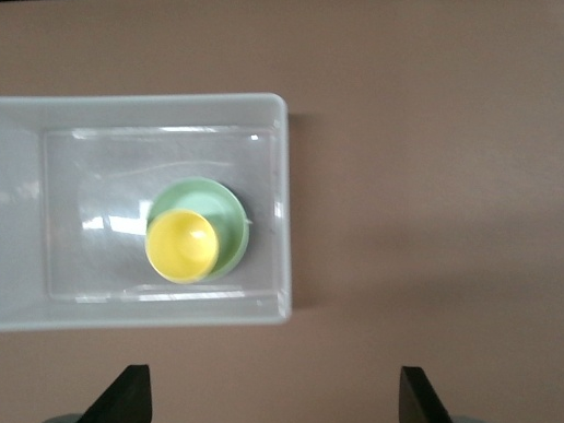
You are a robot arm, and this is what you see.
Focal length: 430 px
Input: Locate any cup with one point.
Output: (180, 245)
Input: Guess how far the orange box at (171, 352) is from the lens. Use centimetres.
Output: I can't answer that: there isn't an orange box in the photo.
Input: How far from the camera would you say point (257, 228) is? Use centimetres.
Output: 54.8 centimetres
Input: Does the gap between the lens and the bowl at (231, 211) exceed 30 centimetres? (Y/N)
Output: Y
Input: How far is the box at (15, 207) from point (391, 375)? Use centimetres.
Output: 50.0 centimetres
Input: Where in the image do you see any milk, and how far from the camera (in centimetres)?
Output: I don't see any milk in this image.
